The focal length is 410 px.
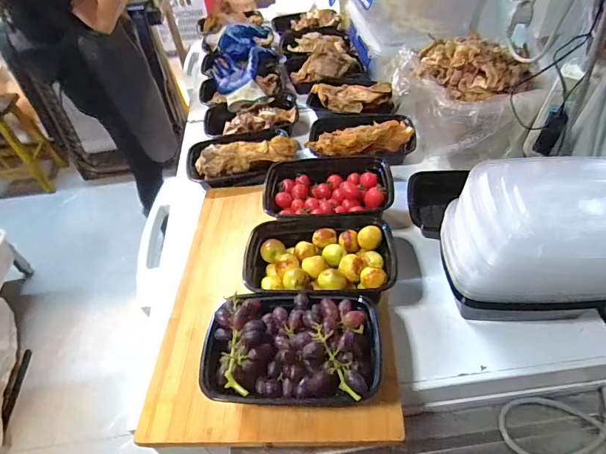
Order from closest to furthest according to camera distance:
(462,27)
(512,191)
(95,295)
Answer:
(512,191) → (462,27) → (95,295)

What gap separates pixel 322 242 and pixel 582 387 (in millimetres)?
421

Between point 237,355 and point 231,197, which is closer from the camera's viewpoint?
point 237,355

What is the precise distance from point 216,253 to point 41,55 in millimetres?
1046

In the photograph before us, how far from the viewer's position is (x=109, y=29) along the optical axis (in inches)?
45.17

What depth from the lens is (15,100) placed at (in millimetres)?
2249

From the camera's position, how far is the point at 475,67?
2.345 feet

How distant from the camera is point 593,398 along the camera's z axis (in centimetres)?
57.2

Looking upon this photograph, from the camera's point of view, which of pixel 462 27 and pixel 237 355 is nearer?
pixel 237 355

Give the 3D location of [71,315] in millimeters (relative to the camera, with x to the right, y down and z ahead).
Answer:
(-1008, 386, 1824)

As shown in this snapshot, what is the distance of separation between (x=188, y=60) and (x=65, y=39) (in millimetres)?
353

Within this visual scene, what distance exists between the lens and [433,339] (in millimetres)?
572

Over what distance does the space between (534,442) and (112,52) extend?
1.479 m

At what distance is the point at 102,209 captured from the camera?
2.570 m

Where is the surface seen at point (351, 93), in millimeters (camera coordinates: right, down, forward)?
(114, -314, 969)

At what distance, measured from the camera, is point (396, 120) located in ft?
2.833

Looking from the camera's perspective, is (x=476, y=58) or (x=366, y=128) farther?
(x=366, y=128)

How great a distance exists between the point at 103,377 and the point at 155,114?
1.028 metres

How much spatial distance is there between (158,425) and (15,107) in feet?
7.886

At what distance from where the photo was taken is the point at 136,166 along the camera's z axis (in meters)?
1.721

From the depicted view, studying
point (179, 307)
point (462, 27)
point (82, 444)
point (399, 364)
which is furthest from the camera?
point (82, 444)

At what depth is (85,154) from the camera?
7.821 ft

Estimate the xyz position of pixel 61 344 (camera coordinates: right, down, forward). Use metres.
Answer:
(-0.998, 0.487, 1.728)
